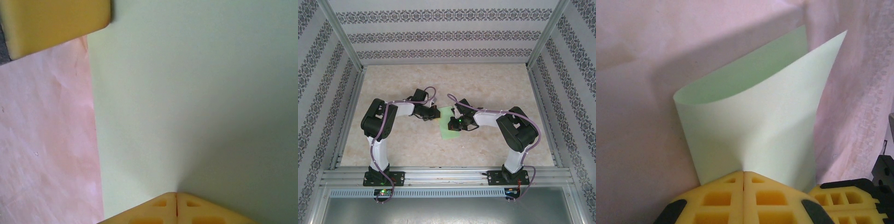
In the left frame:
Taken left-right from the claw, the paper at (219, 98) is located 1.4 cm right.
The up/down move of the end effector in its own frame that lines it up with the paper at (219, 98) is 4.8 cm up.
The z-distance from the camera to the paper at (219, 98) is 7.2 cm.
